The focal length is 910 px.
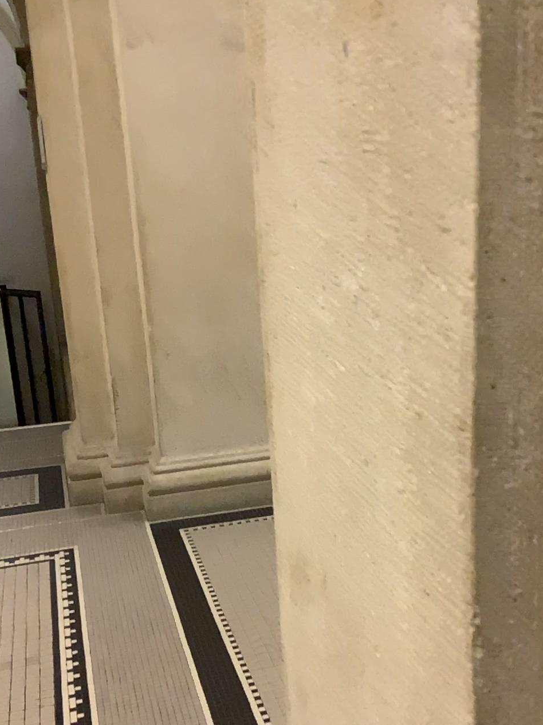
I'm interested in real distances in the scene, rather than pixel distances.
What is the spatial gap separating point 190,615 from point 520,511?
2888mm

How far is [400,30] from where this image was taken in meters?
0.56

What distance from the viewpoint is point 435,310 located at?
545mm

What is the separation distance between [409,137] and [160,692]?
2539 millimetres

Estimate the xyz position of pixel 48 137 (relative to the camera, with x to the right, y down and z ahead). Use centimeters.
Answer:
(-101, -102, 425)

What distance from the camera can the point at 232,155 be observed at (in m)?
4.02

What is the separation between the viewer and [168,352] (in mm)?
4217

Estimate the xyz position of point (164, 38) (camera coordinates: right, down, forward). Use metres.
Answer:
(-0.45, -1.36, 3.95)

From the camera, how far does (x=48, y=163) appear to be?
4.27 meters

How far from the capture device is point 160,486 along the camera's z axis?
437 cm

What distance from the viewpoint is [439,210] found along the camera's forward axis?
1.74 feet

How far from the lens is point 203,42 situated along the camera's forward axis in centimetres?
396

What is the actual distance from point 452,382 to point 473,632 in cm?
16

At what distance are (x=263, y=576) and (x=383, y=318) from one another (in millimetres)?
3029

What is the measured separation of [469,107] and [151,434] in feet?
12.9

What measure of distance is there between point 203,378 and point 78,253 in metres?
0.82

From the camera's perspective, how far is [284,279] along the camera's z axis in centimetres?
89

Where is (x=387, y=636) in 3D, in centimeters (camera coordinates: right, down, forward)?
(9, 22, 71)
